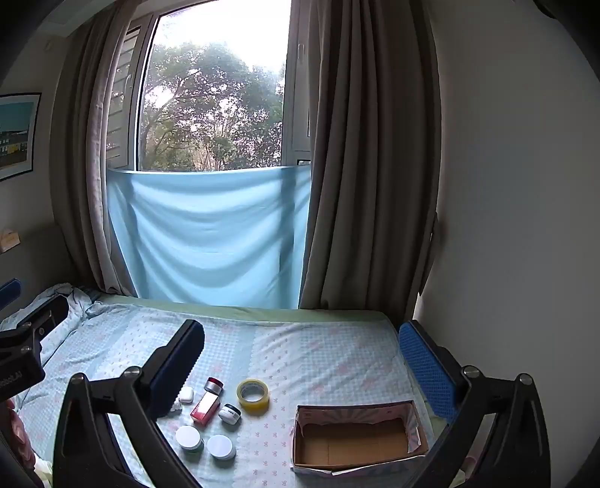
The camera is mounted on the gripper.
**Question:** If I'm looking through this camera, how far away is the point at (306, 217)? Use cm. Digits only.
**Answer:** 111.8

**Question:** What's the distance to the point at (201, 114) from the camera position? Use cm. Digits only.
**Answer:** 94.3

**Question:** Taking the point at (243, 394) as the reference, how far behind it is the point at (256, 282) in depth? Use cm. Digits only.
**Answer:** 62.6

